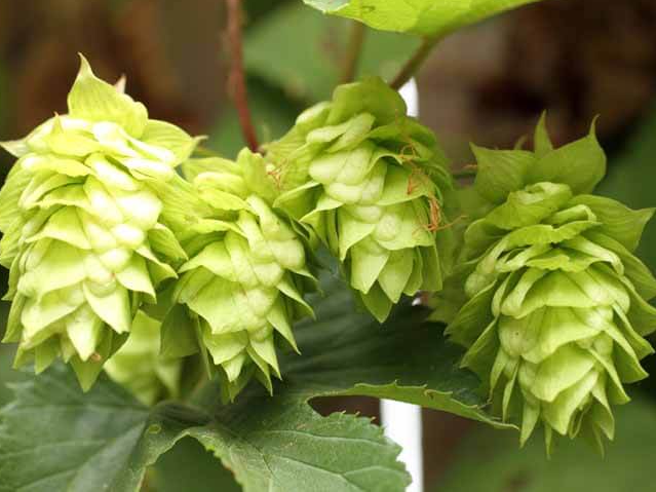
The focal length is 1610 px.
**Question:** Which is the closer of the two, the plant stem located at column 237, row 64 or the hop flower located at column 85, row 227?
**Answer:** Between the plant stem located at column 237, row 64 and the hop flower located at column 85, row 227, the lens is nearest to the hop flower.

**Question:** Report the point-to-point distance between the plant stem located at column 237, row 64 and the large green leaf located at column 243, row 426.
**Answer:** The segment joining the plant stem located at column 237, row 64 and the large green leaf located at column 243, row 426 has a length of 0.063 m.

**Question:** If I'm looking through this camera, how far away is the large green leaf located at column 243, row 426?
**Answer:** Looking through the camera, the large green leaf located at column 243, row 426 is about 0.211 m away.

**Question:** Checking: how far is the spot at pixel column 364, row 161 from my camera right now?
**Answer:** From the look of it, the spot at pixel column 364, row 161 is 0.200 m from the camera.

